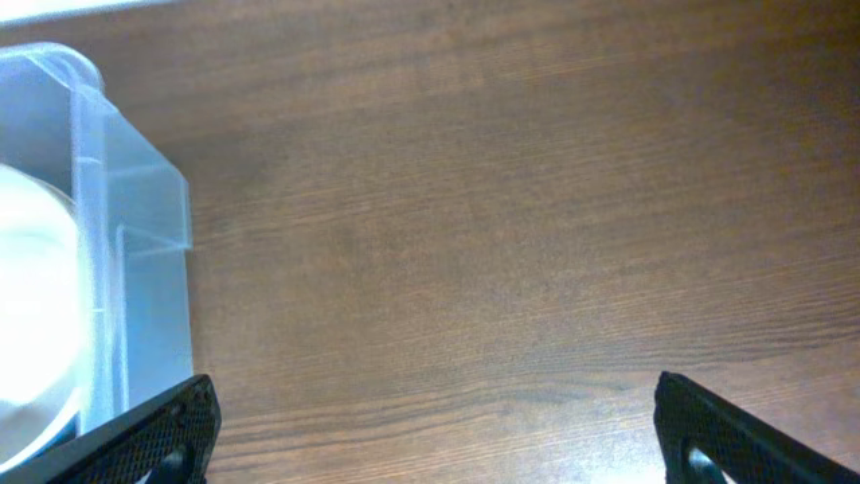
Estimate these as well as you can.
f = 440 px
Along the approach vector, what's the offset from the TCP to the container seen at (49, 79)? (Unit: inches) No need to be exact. 8 in.
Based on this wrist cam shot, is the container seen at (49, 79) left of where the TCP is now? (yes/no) Yes.
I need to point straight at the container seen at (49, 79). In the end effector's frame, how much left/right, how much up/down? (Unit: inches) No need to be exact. Left by 9 in, up by 2 in.
